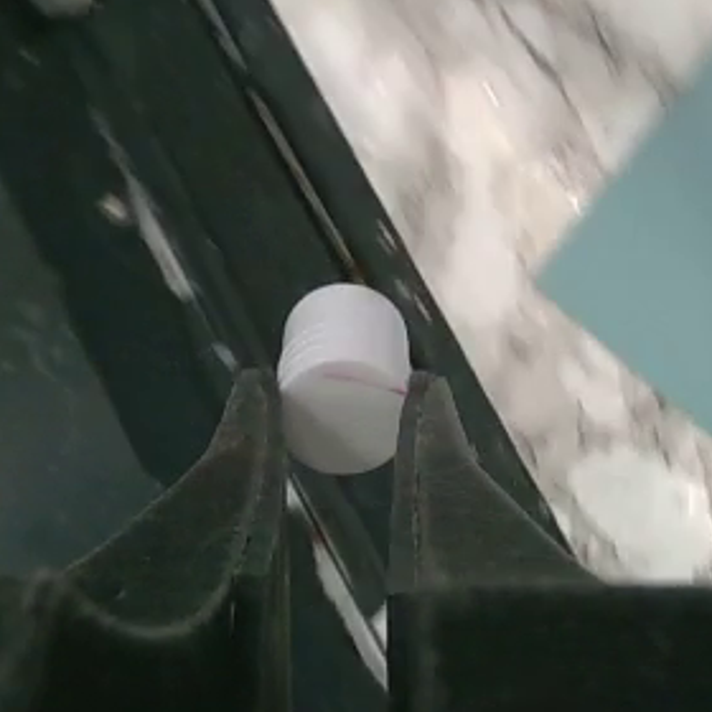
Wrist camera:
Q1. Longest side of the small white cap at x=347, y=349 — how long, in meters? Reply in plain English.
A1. It's about 0.027m long.

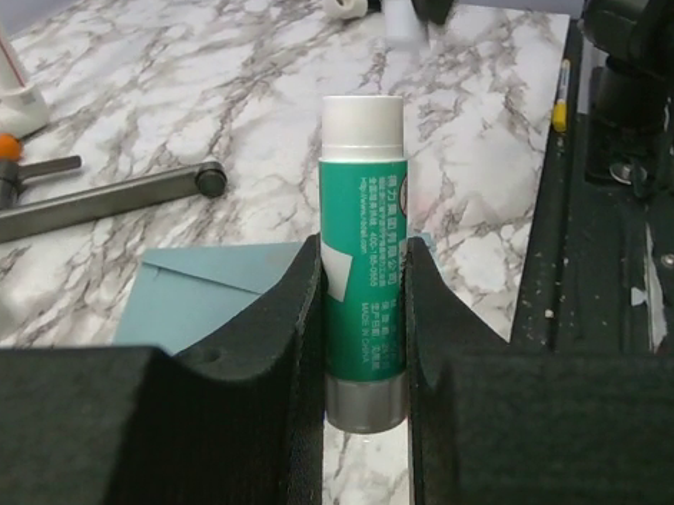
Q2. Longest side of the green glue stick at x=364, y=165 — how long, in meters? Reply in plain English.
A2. It's about 0.072m long.

